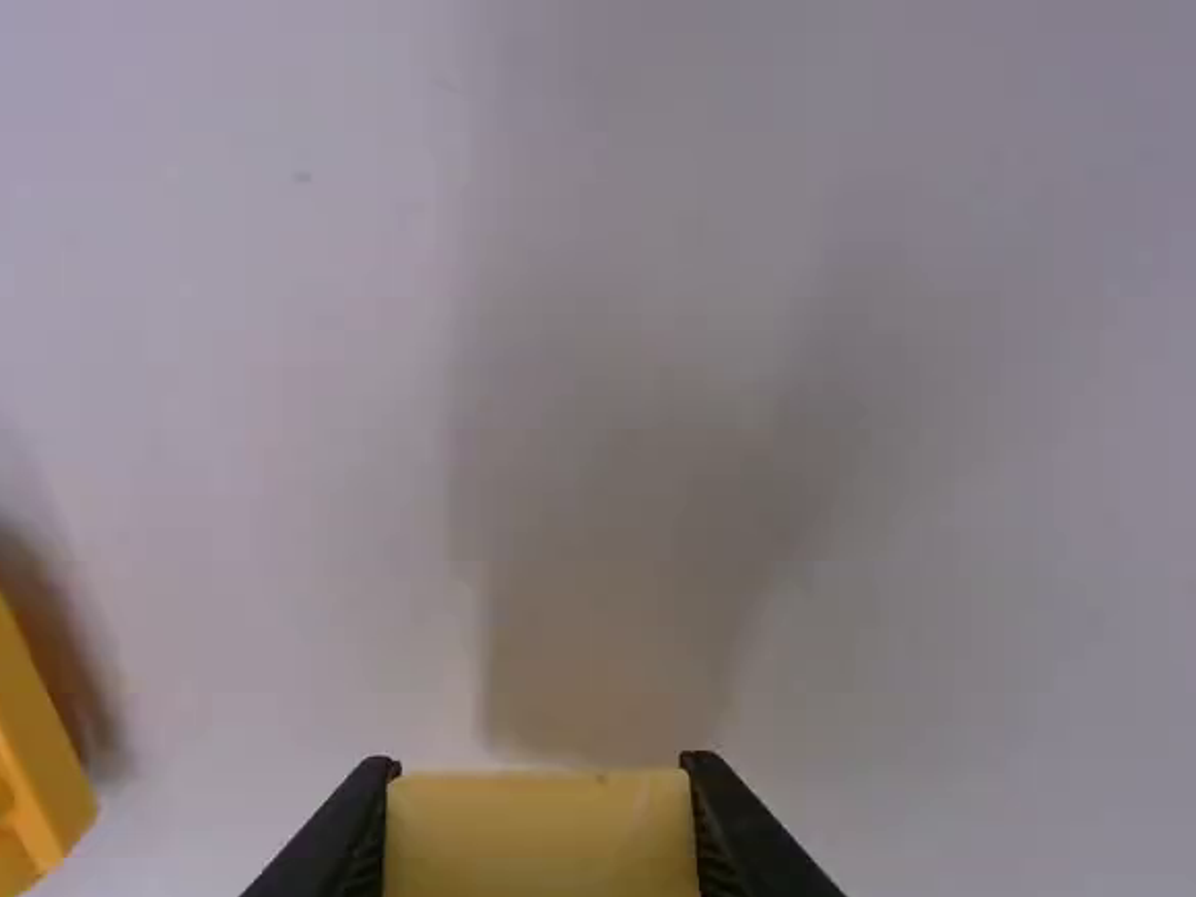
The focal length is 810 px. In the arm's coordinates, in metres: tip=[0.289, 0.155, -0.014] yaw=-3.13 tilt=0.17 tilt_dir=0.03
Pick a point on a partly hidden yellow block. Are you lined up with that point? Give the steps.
Partly hidden yellow block: pixel (539, 887)
Going straight down, the gripper lands at: (550, 801)
Gap right in the image ≈ 0.002 m
Gap up in the image ≈ 0.005 m (measured in the arm's xy plane; from this camera angle, the point appears below the landing spot)
Image right, in the arm's axes = (cos(yaw), sin(yaw)) = (cos(-3.13), sin(-3.13)) = (-1.000, -0.012)
Image up, in the arm's axes = (-sin(yaw), cos(yaw)) = (0.012, -1.000)
Move = gap right × image right + gap up × image up = 0.002 × (-1.000, -0.012) + 0.005 × (0.012, -1.000) = (-0.002, -0.005) m
Target = tip + move = (0.289, 0.155) + (-0.002, -0.005) = (0.287, 0.150) m
Distance to move = √((-0.002)² + (-0.005)²) = 0.005 m
Lined up (within 0.02 m)? 0.005 < 0.02, so yes
